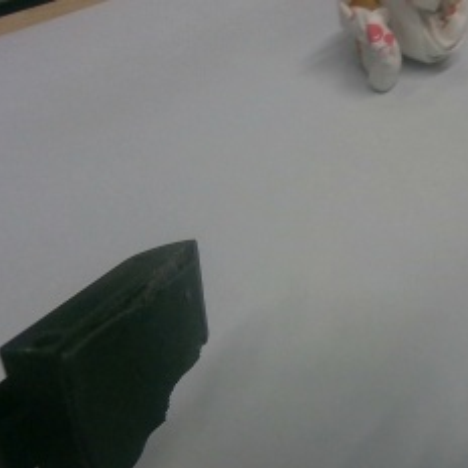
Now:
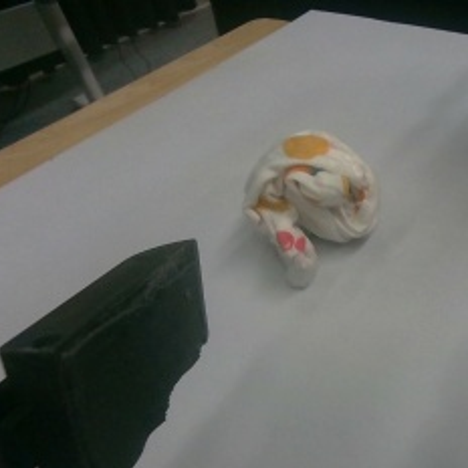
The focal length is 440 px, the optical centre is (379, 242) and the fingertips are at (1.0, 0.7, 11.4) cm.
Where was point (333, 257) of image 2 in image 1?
[415, 75]
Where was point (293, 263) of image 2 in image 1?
[378, 58]
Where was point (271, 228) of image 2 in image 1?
[361, 23]
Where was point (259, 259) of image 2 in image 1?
[342, 68]
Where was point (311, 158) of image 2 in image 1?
out of view
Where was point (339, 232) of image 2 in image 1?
[426, 46]
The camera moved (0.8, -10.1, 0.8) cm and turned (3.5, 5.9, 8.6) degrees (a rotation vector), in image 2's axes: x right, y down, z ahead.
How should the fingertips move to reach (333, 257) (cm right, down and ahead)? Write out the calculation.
Match in image 1: (415, 75)
Lens distortion: small
Without the rotation = (415, 75) rotated by (-3.5, -5.9, -8.6) degrees = (347, 105)
Parallax in y = 105 - 257 = -152 px
Pixels from centre = 105 - 242 = -137 px
Depth = (focal length · move down - pixels from centre · move ahead) / parallax = (440 · (-10.1) - (-137) · 0.8) / (-152) = (-4444 - (-109.6)) / (-152) = -4334.4 / (-152) = 28.5 cm
Right of the camera = (x - centre x) · depth / focal length = (333 - 379) · 28.5 / 440 = -3.0 cm
Down from the camera = (y - centre y) · depth / focal length = (257 - 242) · 28.5 / 440 = 1.0 cm
Offset = (right, down, depth) - fingertips = (-3.0, 1.0, 28.5) - (1.0, 0.7, 11.4) = (-4.0, 0.3, 17.1) cm
Would closing now pinch that exact spot? no
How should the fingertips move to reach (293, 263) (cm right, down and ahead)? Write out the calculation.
Match in image 1: (378, 58)
Lens distortion: small
Without the rotation = (378, 58) rotated by (-3.5, -5.9, -8.6) degrees = (308, 93)
Parallax in y = 93 - 263 = -170 px
Pixels from centre = 93 - 242 = -149 px
Depth = (focal length · move down - pixels from centre · move ahead) / parallax = (440 · (-10.1) - (-149) · 0.8) / (-170) = (-4444 - (-119.2)) / (-170) = -4324.8 / (-170) = 25.4 cm
Right of the camera = (x - centre x) · depth / focal length = (293 - 379) · 25.4 / 440 = -5.0 cm
Down from the camera = (y - centre y) · depth / focal length = (263 - 242) · 25.4 / 440 = 1.2 cm
Offset = (right, down, depth) - fingertips = (-5.0, 1.2, 25.4) - (1.0, 0.7, 11.4) = (-6.0, 0.5, 14.0) cm
Would closing now pinch that exact spot? no
